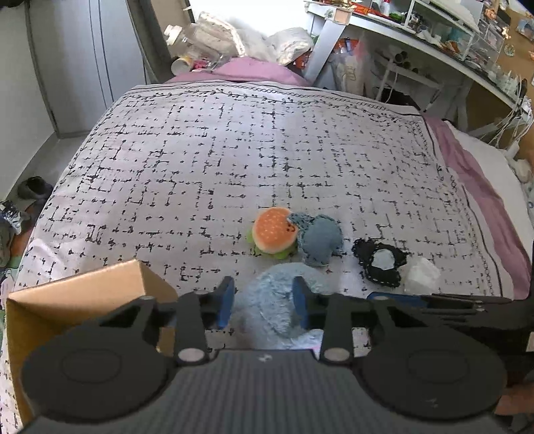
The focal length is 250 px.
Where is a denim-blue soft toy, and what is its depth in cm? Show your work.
Pixel: (319, 239)
Opposite edges: (311, 215), (328, 263)
Span in pixels = √((328 − 311)² + (263 − 215)²) = 51 px
True span ≈ 5.7 cm
Distance = focal length × true span ÷ span in pixels = 250 × 5.7 ÷ 51 = 27.9 cm
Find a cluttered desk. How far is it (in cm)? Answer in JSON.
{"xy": [417, 43], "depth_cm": 44.5}
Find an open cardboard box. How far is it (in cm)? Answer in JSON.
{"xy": [67, 300], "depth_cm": 15.6}
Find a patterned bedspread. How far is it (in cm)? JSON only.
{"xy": [250, 150], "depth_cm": 38.6}
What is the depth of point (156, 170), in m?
0.34
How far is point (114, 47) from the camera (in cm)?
77.7
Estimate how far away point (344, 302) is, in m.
0.09
